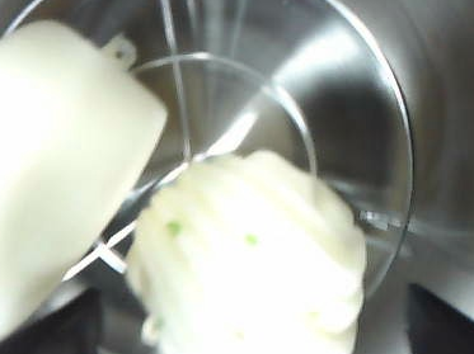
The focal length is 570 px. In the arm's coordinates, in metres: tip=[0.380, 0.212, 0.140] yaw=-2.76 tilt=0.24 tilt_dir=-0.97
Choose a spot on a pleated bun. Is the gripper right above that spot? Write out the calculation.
Pleated bun: at (252, 278)
Going straight down, the gripper lands at: (258, 305)
Error right in the picture ≈ -0.001 m
Error up in the picture ≈ 0.009 m
Picture right, in the arm's axes = (cos(yaw), sin(yaw)) = (cos(-2.76), sin(-2.76)) = (-0.928, -0.372)
Picture up, in the arm's axes = (-sin(yaw), cos(yaw)) = (0.372, -0.928)
Move = error right * picture right + error up * picture up = -0.001 * (-0.928, -0.372) + 0.009 * (0.372, -0.928) = (0.004, -0.008) m
Goal = tip + move = (0.380, 0.212) + (0.004, -0.008) = (0.384, 0.204) m
Length of the move = sqrt(0.004^2 + (-0.008)^2) = 0.009 m
Lined up (within 0.02 m)? 0.009 < 0.02, so yes
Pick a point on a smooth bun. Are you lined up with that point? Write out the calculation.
Smooth bun: at (1, 184)
Going straight down, the gripper lands at: (258, 305)
Error right in the picture ≈ -0.045 m
Error up in the picture ≈ 0.029 m
Picture right, in the arm's axes = (cos(yaw), sin(yaw)) = (cos(-2.76), sin(-2.76)) = (-0.928, -0.372)
Picture up, in the arm's axes = (-sin(yaw), cos(yaw)) = (0.372, -0.928)
Move = error right * picture right + error up * picture up = -0.045 * (-0.928, -0.372) + 0.029 * (0.372, -0.928) = (0.053, -0.010) m
Goal = tip + move = (0.380, 0.212) + (0.053, -0.010) = (0.433, 0.202) m
Length of the move = sqrt(0.053^2 + (-0.010)^2) = 0.054 m
Lined up (within 0.02 m)? 0.054 >= 0.02, so no
